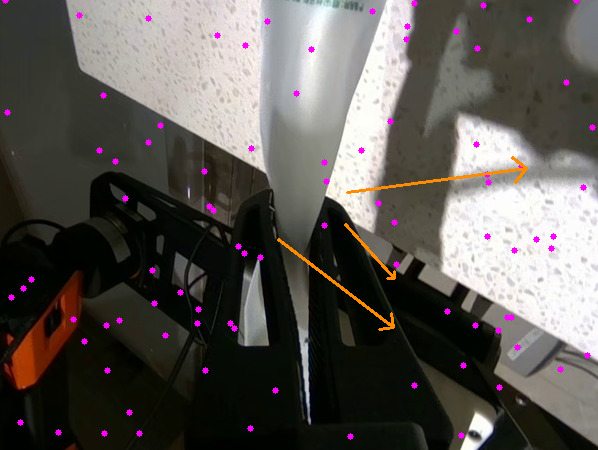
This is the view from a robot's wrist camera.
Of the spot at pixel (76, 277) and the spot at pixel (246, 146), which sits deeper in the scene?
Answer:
I'd go with the spot at pixel (76, 277).
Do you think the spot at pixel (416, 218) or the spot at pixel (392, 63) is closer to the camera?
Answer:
The spot at pixel (392, 63) sits closer.
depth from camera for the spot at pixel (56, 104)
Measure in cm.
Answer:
The camera is 107.0 centimetres from the spot at pixel (56, 104).
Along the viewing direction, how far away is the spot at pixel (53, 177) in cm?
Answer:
126.9 centimetres.
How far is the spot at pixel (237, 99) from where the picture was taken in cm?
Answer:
Approximately 28.5 centimetres.
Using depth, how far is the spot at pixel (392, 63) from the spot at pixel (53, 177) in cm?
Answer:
Straight line: 130.8 centimetres.
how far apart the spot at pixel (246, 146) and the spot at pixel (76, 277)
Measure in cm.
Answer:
27.9 centimetres or so.
